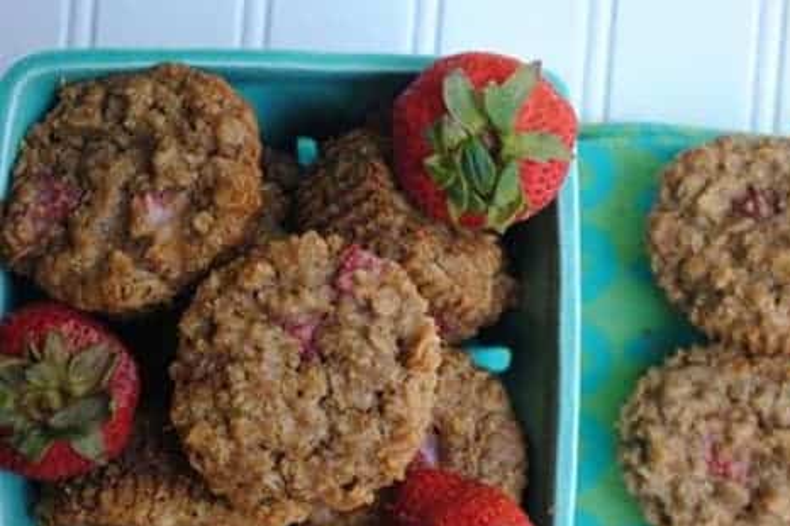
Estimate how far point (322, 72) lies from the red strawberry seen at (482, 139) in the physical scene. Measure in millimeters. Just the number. 55
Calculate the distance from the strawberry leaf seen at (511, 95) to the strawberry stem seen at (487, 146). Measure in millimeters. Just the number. 14
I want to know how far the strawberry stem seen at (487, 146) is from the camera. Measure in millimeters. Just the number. 487
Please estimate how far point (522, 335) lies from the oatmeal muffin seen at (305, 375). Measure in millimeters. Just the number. 91
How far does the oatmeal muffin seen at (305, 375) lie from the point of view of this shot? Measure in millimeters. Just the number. 476
